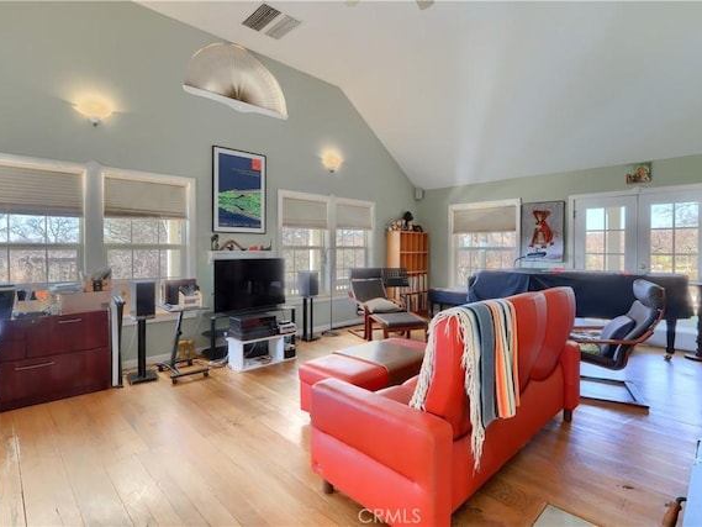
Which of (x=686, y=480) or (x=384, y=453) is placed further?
(x=686, y=480)

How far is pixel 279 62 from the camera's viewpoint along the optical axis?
485cm

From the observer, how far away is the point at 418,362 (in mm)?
2752

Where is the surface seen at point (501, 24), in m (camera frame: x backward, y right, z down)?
(-3.88, 1.54, -2.45)

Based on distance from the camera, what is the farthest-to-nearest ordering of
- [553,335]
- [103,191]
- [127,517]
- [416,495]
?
1. [103,191]
2. [553,335]
3. [127,517]
4. [416,495]

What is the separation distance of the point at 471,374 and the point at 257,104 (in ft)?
14.0

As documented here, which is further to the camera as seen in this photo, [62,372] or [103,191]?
[103,191]

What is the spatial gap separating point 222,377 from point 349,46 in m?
4.00

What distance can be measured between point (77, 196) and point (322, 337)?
3248 millimetres

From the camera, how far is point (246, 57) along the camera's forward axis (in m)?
4.47

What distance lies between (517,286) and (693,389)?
1.69m

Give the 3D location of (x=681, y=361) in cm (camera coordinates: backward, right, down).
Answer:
(-416, 361, 107)

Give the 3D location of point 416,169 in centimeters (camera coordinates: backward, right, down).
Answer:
(-671, 116, -166)

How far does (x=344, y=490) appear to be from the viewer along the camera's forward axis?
175 cm

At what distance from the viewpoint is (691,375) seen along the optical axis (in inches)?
145

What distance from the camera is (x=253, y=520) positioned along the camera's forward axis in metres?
1.74

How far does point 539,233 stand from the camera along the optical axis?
18.9ft

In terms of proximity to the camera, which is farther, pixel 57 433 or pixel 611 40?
pixel 611 40

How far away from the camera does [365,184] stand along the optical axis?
245 inches

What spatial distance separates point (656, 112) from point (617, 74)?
0.74m

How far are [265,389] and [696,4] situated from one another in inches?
198

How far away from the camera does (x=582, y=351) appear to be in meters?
3.17

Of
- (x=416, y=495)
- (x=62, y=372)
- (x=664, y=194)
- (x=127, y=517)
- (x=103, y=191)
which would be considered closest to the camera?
(x=416, y=495)
